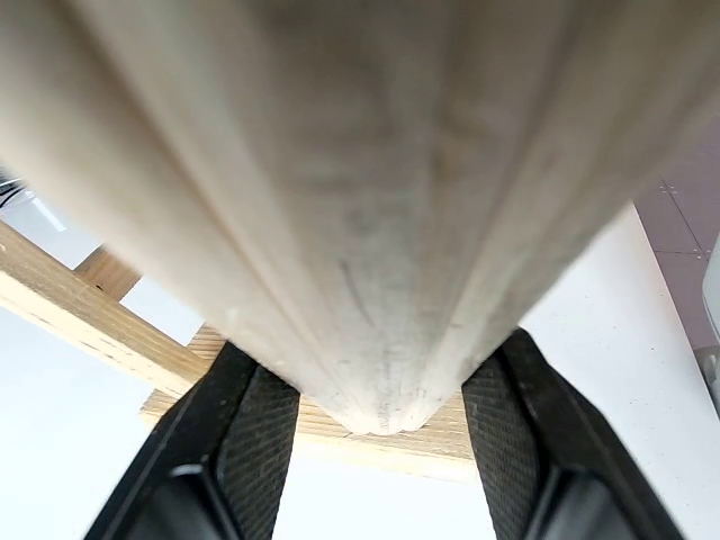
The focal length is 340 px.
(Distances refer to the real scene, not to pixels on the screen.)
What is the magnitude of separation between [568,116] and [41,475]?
0.390 m

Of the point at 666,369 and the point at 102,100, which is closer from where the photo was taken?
the point at 102,100

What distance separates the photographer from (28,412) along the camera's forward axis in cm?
30.7

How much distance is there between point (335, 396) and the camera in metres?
0.078

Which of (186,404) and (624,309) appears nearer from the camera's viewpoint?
(186,404)

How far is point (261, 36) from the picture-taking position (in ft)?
0.094

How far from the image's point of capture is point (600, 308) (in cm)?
29.5

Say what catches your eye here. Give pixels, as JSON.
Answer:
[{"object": "wooden bar", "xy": [79, 309]}]

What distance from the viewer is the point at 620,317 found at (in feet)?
0.936

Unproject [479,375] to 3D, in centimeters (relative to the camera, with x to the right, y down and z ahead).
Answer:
(2.4, 1.8, 7.5)

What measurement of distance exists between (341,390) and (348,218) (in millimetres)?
46

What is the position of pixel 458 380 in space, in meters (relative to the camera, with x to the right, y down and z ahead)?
(0.021, 0.021, 0.079)

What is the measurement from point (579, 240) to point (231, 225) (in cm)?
4.8

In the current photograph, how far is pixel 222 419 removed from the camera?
5.7cm

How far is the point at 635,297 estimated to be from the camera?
0.297 meters

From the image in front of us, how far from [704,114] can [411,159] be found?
35 millimetres

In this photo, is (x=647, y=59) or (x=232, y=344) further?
(x=232, y=344)

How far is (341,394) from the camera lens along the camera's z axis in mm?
76
